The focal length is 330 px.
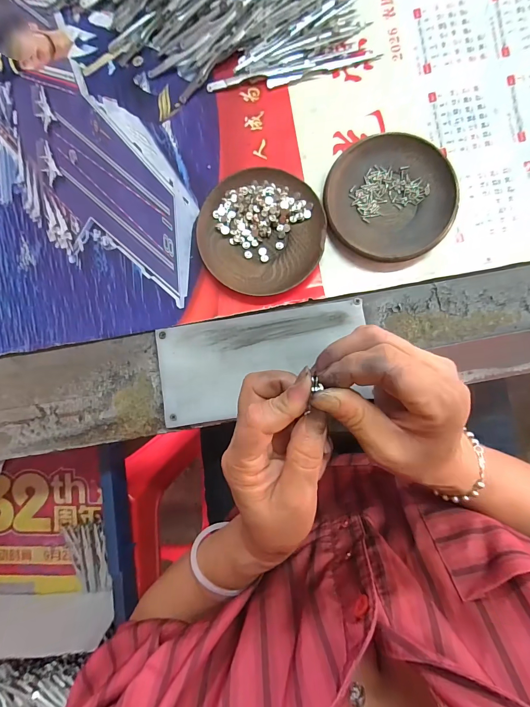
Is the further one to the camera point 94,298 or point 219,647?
point 94,298

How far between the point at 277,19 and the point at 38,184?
27.8cm

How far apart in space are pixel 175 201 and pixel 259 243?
0.311 feet

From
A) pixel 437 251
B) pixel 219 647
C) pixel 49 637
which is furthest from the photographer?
pixel 49 637

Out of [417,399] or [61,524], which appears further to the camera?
[61,524]

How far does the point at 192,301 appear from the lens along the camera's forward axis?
316 millimetres

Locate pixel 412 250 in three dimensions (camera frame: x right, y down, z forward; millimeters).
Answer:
(130, -91, 288)

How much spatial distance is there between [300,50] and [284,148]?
88mm

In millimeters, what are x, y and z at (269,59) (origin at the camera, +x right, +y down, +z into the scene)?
(5, -277, 307)

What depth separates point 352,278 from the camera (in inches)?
11.92

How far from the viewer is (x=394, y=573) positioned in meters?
0.211

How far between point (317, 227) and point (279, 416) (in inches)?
7.76

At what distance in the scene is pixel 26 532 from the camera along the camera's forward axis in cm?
50.3

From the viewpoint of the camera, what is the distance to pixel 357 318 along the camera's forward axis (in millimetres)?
298

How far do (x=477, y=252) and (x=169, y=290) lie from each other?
11.40 inches

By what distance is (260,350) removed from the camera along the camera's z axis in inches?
11.98

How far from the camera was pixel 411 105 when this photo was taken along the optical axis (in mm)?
307

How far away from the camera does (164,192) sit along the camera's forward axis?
12.61 inches

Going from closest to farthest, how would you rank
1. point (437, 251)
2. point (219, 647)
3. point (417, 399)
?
point (417, 399)
point (219, 647)
point (437, 251)

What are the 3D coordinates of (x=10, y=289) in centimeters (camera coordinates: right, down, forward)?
(-25.8, -6.5, 33.1)

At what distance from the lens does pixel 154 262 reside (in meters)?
0.320

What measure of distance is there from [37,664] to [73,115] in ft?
2.152

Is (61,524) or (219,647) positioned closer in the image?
(219,647)
